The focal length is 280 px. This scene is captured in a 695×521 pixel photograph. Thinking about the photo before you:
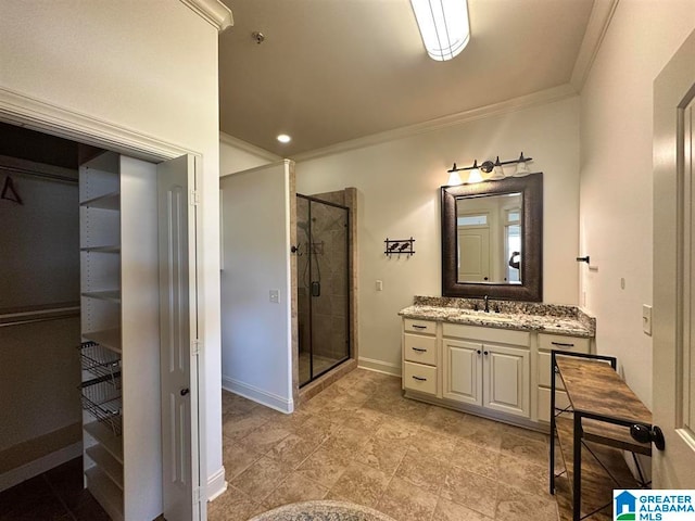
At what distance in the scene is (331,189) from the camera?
3.84m

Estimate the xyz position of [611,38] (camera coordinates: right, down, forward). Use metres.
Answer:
(1.55, -1.30, 1.63)

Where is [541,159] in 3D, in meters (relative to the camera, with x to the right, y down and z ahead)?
(1.82, -0.95, 2.60)

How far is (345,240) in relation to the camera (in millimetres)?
3668

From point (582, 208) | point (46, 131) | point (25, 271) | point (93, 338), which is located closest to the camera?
point (46, 131)

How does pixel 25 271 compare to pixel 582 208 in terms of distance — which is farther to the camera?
pixel 582 208

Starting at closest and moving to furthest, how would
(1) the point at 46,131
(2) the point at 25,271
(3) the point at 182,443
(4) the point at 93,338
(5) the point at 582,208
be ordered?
(1) the point at 46,131
(3) the point at 182,443
(4) the point at 93,338
(2) the point at 25,271
(5) the point at 582,208

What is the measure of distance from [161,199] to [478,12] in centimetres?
217

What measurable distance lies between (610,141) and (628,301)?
0.97 meters

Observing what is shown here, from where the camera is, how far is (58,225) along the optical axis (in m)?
2.08

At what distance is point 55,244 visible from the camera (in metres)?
2.07

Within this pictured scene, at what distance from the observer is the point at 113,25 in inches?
48.7

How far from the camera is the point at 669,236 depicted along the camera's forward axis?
2.63 feet

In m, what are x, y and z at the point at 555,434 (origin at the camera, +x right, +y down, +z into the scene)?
(1.34, 1.12, 1.79)

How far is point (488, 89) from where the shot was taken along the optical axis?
2479mm

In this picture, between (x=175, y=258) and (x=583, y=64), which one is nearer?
(x=175, y=258)

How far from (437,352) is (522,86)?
98.6 inches

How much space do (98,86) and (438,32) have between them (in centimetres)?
183

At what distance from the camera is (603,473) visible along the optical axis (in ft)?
4.42

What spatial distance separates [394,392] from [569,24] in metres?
3.29

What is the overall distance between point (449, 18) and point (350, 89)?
1.05m

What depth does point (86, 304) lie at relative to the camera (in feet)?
5.68

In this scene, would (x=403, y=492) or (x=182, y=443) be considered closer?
(x=182, y=443)
